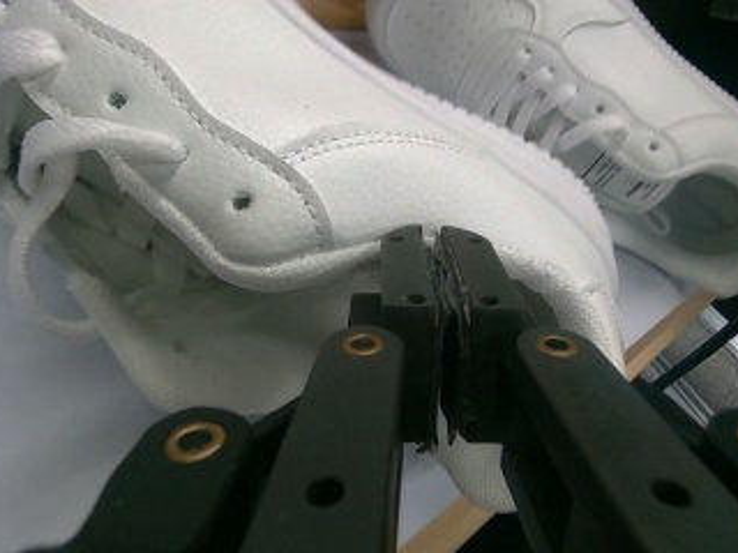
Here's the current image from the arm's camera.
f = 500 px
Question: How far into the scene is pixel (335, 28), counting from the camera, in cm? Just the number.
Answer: 33.7

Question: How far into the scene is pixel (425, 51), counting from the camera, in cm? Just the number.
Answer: 28.2

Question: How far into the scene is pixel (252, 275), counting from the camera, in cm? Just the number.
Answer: 10.9

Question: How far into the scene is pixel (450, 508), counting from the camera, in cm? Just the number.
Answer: 18.4

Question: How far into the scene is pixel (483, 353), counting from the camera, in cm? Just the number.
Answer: 8.4

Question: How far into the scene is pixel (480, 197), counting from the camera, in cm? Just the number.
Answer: 13.1

